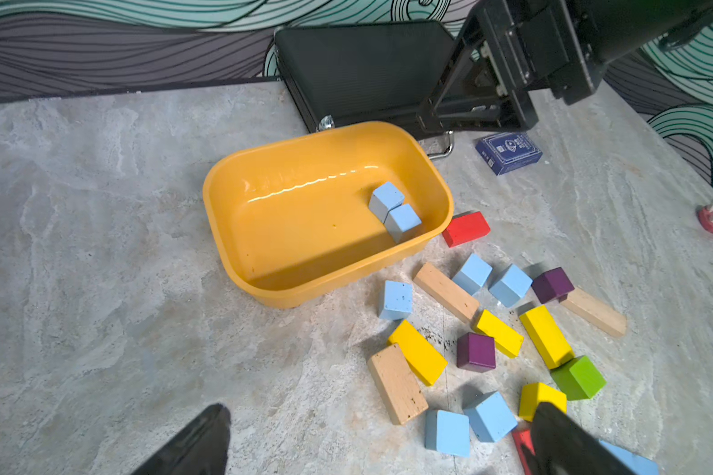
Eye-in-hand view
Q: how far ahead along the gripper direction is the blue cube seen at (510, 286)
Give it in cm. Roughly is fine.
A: Something like 22 centimeters.
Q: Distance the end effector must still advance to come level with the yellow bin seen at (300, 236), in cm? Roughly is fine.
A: 26 centimeters from the fingertips.
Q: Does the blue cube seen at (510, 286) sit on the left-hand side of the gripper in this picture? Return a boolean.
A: false
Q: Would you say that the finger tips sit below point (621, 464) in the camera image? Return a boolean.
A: False.
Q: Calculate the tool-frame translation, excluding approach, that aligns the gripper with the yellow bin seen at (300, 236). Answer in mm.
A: Go 94 millimeters left and 70 millimeters down.
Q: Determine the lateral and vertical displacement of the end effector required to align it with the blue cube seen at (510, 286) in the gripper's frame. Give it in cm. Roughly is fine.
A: It's 15 centimeters right and 11 centimeters down.
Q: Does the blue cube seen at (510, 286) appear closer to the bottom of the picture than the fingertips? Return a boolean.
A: False.
